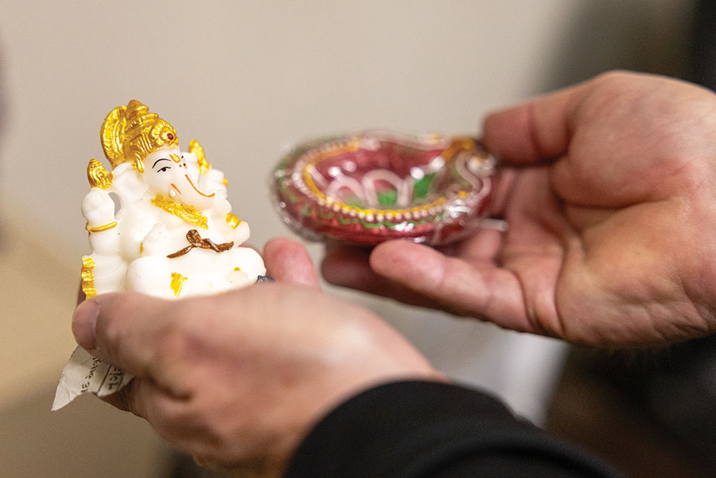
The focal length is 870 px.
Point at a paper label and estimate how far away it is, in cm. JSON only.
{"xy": [87, 378], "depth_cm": 26.4}
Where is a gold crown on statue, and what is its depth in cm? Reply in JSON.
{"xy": [134, 135], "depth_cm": 26.5}
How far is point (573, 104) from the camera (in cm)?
37.9
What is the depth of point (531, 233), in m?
0.395
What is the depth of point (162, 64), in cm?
34.4
